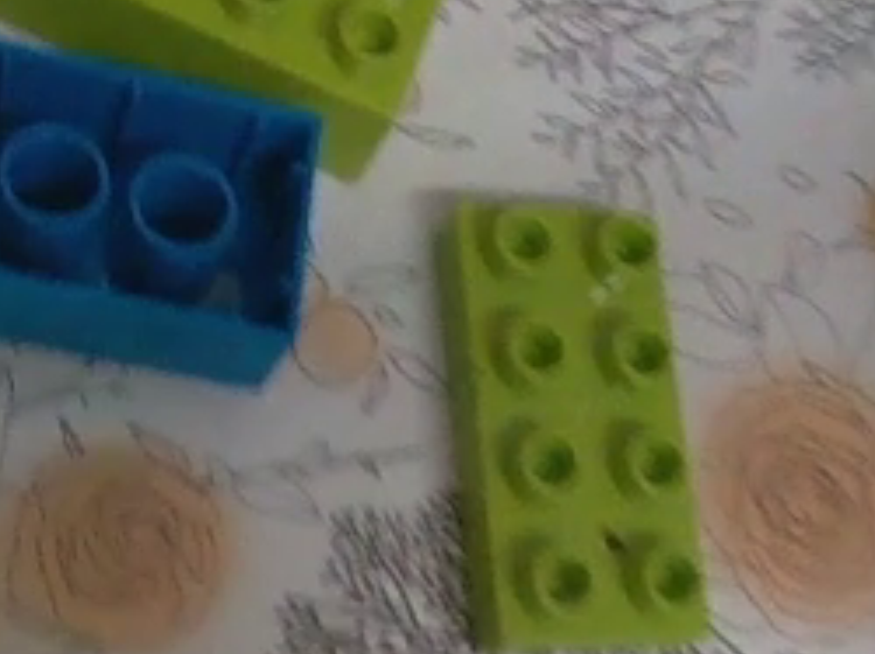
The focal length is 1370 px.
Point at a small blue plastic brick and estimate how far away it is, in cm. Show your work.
Location: (103, 208)
Edges: (83, 353), (141, 72)
Size in pixels = √((141 - 83)² + (353 - 72)²) = 287 px
Real size ≈ 3.5 cm
Distance from the camera = focal length · real size / size in pixels = 1370 · 3.5 / 287 = 16.7 cm
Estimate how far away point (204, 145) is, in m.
0.174
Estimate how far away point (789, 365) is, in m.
0.212
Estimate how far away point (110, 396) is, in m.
0.182
